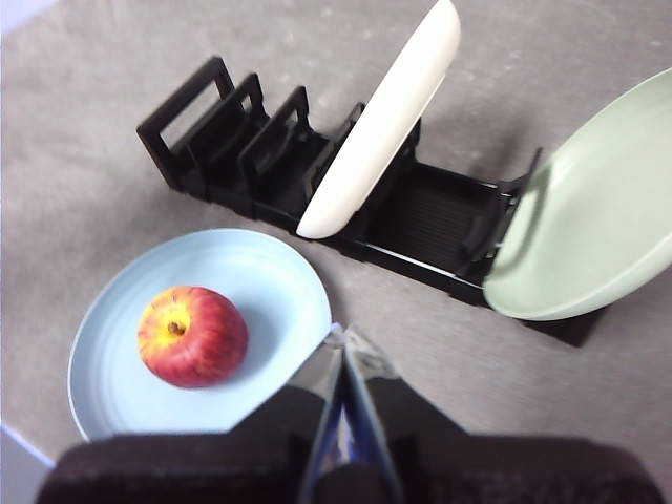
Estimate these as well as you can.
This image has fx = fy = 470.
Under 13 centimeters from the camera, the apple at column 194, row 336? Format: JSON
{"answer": false}
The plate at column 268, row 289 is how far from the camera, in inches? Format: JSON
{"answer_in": 15.7}
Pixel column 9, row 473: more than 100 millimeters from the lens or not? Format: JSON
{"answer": true}
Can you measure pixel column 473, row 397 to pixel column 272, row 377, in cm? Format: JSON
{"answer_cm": 14.5}
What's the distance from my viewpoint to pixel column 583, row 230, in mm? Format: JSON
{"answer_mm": 340}
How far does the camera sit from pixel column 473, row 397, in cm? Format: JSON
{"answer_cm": 33.4}
